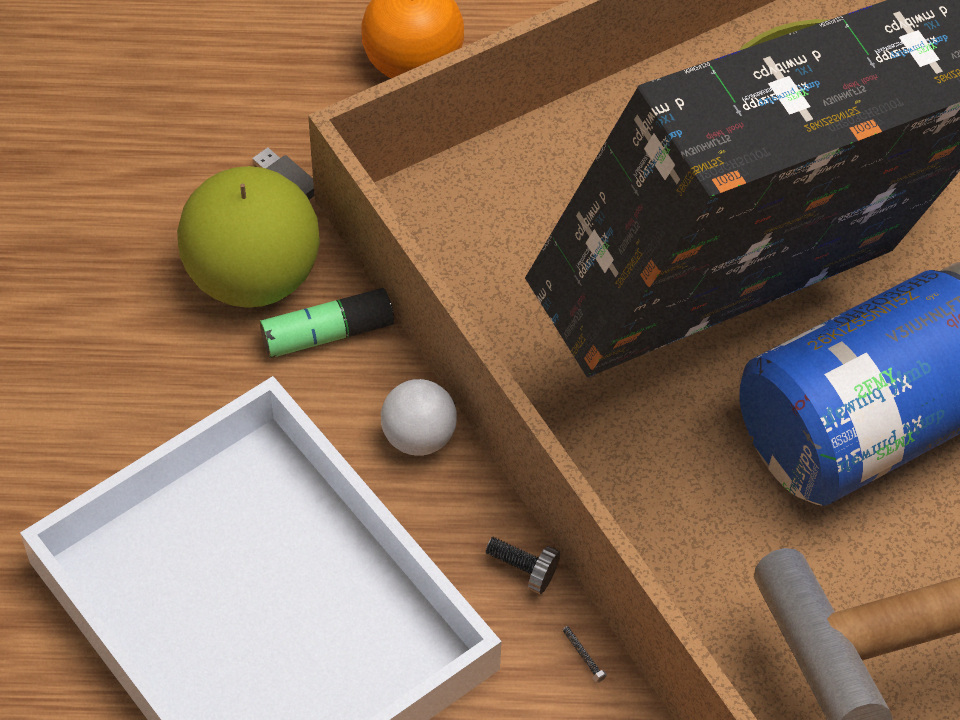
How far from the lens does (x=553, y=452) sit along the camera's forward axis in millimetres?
1090

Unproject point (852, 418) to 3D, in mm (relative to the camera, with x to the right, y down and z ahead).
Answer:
(184, 29, 1099)

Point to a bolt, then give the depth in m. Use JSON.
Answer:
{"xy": [585, 655], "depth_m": 1.107}

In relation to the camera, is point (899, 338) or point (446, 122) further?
point (446, 122)

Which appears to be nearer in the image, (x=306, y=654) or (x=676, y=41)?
(x=306, y=654)

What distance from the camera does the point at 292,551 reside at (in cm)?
113.8

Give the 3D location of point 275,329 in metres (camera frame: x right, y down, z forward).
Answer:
(-0.109, -0.016, 1.192)

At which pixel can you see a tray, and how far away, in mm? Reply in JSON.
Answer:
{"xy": [259, 580], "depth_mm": 1129}

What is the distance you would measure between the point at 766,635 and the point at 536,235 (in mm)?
272

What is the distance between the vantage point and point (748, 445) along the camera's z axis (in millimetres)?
1178

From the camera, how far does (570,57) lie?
4.201 ft

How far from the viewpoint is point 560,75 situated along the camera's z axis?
4.229 ft

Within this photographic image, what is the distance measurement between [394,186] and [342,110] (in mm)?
77

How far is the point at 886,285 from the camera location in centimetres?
123.6

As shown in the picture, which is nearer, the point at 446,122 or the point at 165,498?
the point at 165,498

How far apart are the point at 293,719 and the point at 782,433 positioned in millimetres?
283

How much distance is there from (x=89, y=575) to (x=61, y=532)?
0.087 ft

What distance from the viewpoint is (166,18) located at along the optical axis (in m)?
1.34

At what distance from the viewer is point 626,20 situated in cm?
128.3
